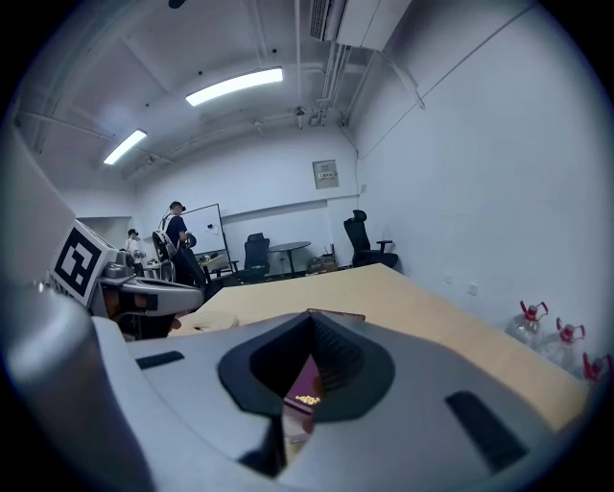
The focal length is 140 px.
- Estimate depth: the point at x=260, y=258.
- 2516 millimetres
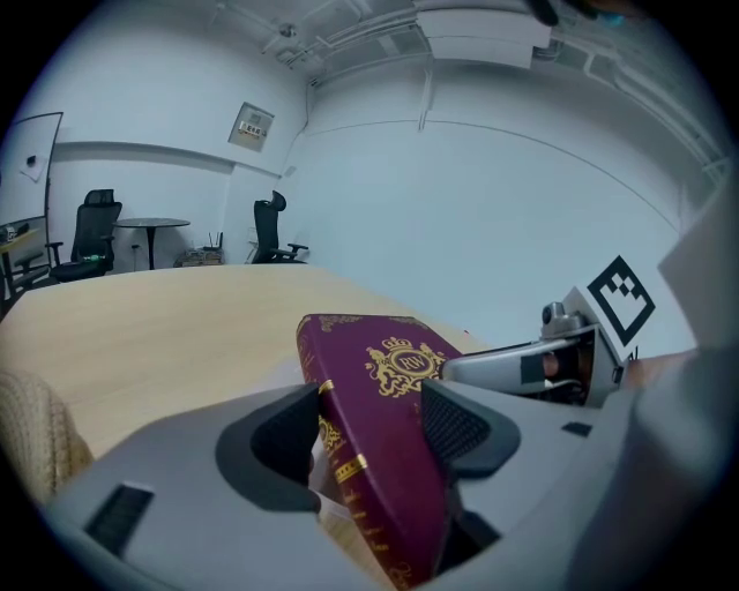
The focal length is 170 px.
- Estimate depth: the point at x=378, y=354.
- 120 millimetres
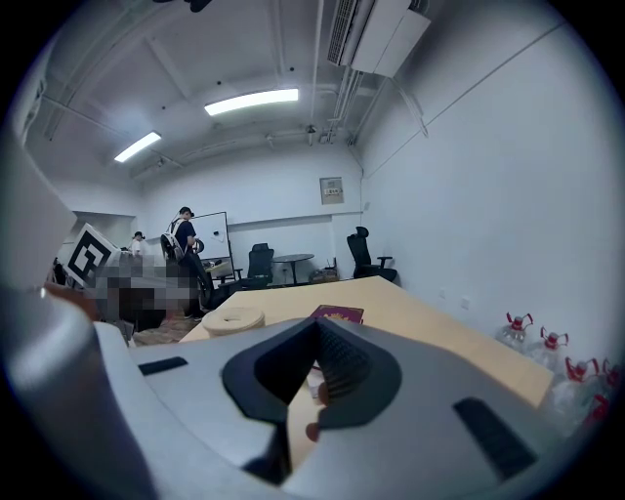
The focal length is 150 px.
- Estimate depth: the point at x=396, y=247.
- 1988 millimetres
